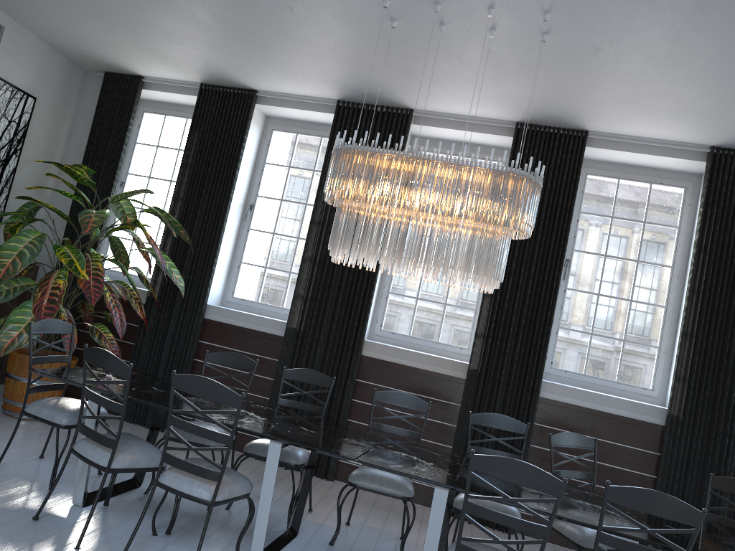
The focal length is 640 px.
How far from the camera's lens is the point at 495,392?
5.13 meters

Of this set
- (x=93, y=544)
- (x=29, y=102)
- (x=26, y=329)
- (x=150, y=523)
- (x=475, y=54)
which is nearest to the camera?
(x=93, y=544)

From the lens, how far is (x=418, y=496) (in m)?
5.24

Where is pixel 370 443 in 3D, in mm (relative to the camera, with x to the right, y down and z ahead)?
(15, 1121, 3679)

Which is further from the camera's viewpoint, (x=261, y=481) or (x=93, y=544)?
(x=261, y=481)

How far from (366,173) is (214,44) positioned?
2328mm

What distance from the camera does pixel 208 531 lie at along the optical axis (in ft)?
12.1

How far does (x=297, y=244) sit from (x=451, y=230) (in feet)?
9.50

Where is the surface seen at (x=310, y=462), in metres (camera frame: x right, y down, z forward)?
(-0.36, 1.34, 4.00)

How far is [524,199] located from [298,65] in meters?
2.59

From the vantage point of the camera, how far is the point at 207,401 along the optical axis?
153 inches

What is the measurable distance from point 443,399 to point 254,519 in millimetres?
1911

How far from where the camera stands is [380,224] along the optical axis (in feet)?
12.0

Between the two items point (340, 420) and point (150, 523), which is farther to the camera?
point (340, 420)

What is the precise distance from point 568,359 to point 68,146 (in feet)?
17.6

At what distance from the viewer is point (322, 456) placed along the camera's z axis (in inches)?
213

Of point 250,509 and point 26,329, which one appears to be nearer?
point 250,509

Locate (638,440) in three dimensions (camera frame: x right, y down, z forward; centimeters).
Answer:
(209, 147, 491)

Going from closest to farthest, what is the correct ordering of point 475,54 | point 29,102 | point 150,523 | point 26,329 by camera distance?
1. point 150,523
2. point 475,54
3. point 26,329
4. point 29,102

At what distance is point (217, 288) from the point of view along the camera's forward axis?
6.19m

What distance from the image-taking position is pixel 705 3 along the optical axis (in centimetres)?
322

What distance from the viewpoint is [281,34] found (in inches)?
185

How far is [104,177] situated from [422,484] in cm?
423
